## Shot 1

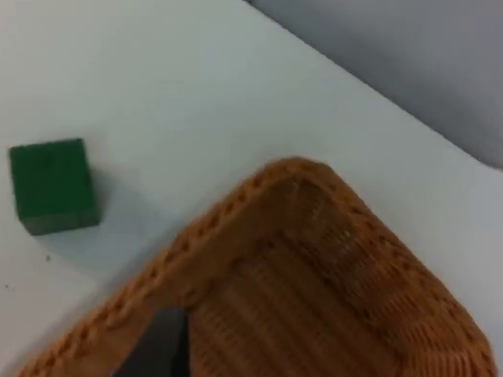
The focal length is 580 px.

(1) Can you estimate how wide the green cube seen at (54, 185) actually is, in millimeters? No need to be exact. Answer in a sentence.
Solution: The green cube seen at (54, 185) is approximately 49 mm in width.
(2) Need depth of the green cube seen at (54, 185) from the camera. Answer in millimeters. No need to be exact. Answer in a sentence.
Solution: The green cube seen at (54, 185) has a depth from the camera of 375 mm.
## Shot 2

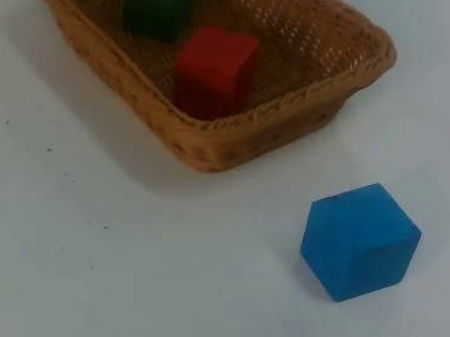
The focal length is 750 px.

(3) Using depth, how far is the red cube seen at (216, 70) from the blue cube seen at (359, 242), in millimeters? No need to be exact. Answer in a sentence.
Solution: Measured in 3D, the distance from the red cube seen at (216, 70) to the blue cube seen at (359, 242) is 178 mm.
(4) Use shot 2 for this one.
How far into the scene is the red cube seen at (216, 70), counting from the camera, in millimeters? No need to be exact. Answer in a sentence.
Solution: The distance between the camera and the red cube seen at (216, 70) comes out to 556 mm.
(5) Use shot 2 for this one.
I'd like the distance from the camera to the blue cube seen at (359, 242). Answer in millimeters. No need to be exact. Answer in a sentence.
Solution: Looking through the camera, the blue cube seen at (359, 242) is about 463 mm away.
